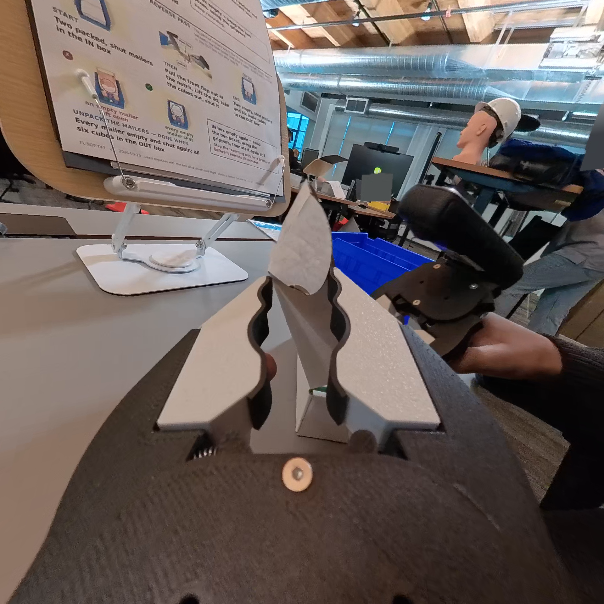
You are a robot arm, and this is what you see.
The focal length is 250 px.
camera to the point at (139, 179) distance pls Answer: Roughly 260 millimeters
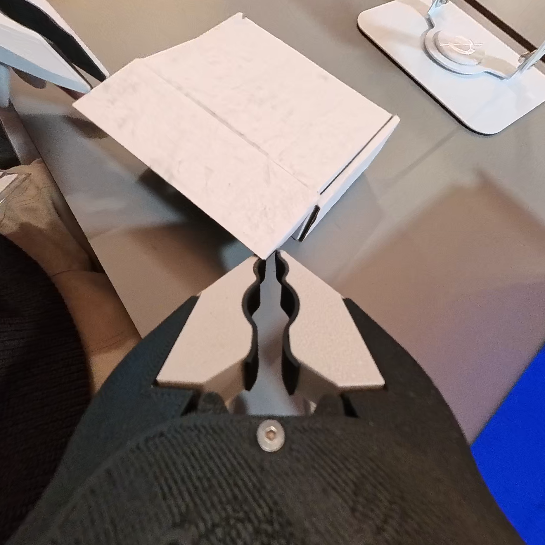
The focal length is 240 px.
camera to the point at (46, 222) distance pls Answer: Roughly 259 millimeters
